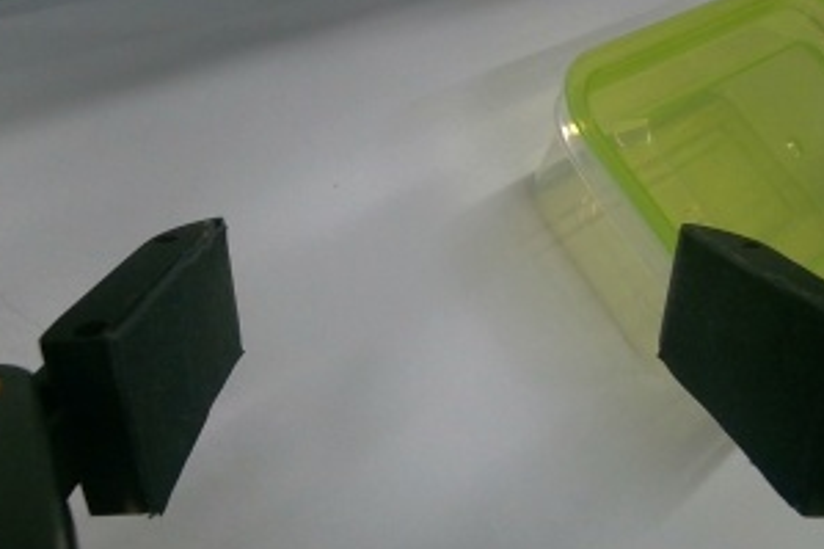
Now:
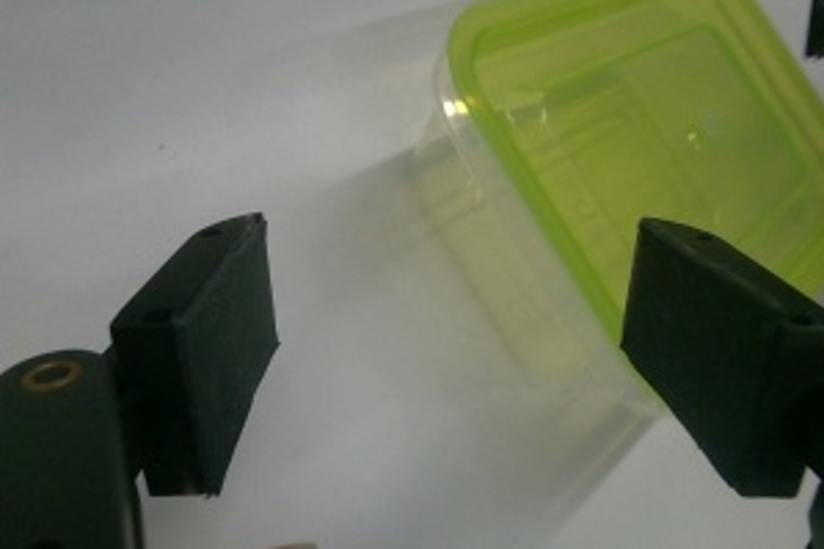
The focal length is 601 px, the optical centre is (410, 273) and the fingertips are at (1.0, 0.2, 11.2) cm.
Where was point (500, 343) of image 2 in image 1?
[620, 337]
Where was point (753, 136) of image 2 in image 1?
out of view
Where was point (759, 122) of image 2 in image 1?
out of view
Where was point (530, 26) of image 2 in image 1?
[639, 60]
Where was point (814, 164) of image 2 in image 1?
out of view
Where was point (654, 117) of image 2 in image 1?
[756, 128]
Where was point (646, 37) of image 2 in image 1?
[744, 57]
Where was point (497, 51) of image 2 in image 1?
[608, 84]
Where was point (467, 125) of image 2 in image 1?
[582, 148]
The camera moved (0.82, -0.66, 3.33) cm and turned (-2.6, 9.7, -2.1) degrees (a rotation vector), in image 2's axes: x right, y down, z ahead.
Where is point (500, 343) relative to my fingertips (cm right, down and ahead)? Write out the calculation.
Same point in image 1: (620, 337)
Lens distortion: small
Corrected for the turn = (620, 337) rotated by (2.6, -9.7, 2.1) degrees = (509, 313)
Disparity in y = 313 - 343 = -30 px
Pixels from centre = 313 - 273 = 40 px
Depth = (focal length × move down - pixels from centre × move ahead) / disparity = (601 × (-0.66) - 40 × 3.33) / (-30) = (-396.66 - 133.2) / (-30) = -529.86 / (-30) = 17.7 cm
Right of the camera = (x - centre x) × depth / focal length = (500 - 410) × 17.7 / 601 = 2.7 cm
Down from the camera = (y - centre y) × depth / focal length = (343 - 273) × 17.7 / 601 = 2.1 cm
From the fingertips = (right, down, depth) - fingertips = (2.7, 2.1, 17.7) - (1.0, 0.2, 11.2) = (1.7, 1.9, 6.5) cm
Between the fingers? no
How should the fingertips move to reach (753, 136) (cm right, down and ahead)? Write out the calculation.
Same point in image 1: out of view, so can't triangulate
Depth by eye ≈ 20.2 cm
Right of the camera = (x - centre x) × depth / focal length = (753 - 410) × 20.2 / 601 = 11.5 cm
Down from the camera = (y - centre y) × depth / focal length = (136 - 273) × 20.2 / 601 = -4.6 cm
From the fingertips = (right, down, depth) - fingertips = (11.5, -4.6, 20.2) - (1.0, 0.2, 11.2) = (10.5, -4.8, 9.0) cm
Between the fingers? no
